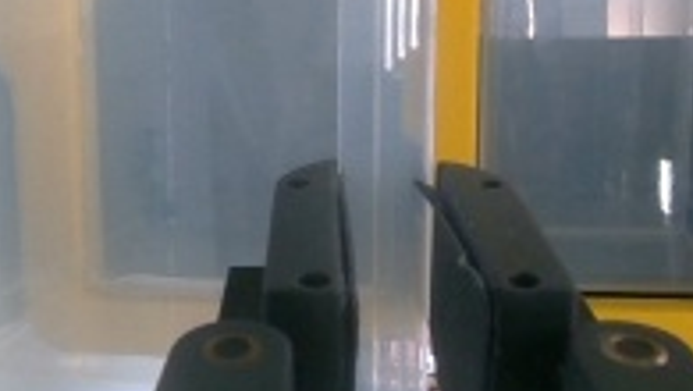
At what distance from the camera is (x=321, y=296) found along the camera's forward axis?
76 mm

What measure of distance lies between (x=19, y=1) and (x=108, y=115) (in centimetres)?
3.1

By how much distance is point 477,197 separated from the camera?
0.311 ft

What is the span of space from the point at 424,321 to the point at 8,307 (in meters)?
0.115

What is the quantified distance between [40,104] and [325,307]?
122 millimetres

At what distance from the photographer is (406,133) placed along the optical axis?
0.319 feet

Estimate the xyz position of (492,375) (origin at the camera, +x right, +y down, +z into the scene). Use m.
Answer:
(0.014, 0.017, 0.076)

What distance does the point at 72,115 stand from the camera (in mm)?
176

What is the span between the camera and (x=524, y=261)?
0.080m

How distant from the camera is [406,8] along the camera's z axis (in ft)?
0.312

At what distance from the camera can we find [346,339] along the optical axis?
0.257 feet

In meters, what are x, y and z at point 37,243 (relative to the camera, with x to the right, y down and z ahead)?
(-0.072, 0.011, 0.177)

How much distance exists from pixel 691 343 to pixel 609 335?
123 millimetres

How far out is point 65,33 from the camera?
175 millimetres

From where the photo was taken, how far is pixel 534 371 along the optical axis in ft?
0.249

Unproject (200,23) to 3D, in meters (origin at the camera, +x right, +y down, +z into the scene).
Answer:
(-0.033, -0.039, 0.173)

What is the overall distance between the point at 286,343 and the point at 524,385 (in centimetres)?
2.4
